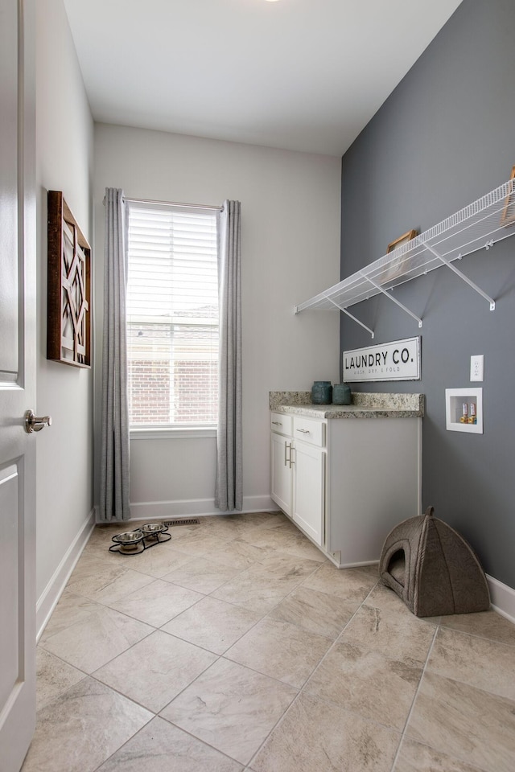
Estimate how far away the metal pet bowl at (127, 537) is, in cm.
262.1
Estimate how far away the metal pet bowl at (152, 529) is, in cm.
281.1
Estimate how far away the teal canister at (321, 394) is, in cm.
328.9
